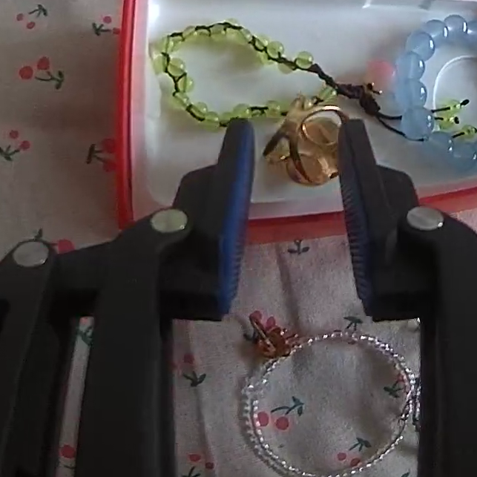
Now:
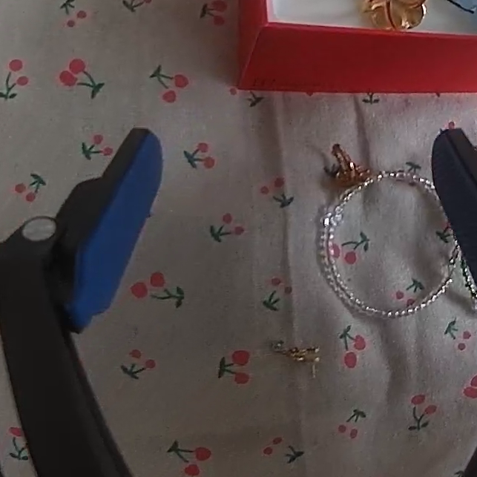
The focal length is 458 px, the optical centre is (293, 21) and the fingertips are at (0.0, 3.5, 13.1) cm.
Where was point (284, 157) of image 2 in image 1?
[192, 330]
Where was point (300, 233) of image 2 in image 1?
[217, 409]
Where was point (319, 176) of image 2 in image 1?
[237, 344]
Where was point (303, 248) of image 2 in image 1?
[222, 422]
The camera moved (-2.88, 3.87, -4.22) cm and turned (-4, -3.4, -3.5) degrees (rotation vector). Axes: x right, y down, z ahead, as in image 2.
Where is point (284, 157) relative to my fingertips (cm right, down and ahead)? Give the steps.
In image 1: (192, 330)
Lens distortion: too large to triangulate
Depth by eye: about 17.7 cm
Right of the camera: about -0.4 cm
Down from the camera: about 5.4 cm
Offset = (right, down, depth) - fingertips = (-0.4, 5.4, 17.7) - (0.0, 3.5, 13.1) = (-0.4, 1.9, 4.6) cm
Between the fingers? no
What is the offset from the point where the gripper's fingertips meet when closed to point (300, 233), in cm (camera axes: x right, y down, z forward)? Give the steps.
In image 1: (217, 409)
Lens distortion: too large to triangulate
Depth by eye: about 16.3 cm
Right of the camera: about 0.3 cm
Down from the camera: about 8.2 cm
Offset = (right, down, depth) - fingertips = (0.3, 8.2, 16.3) - (0.0, 3.5, 13.1) = (0.3, 4.7, 3.2) cm
Between the fingers? no
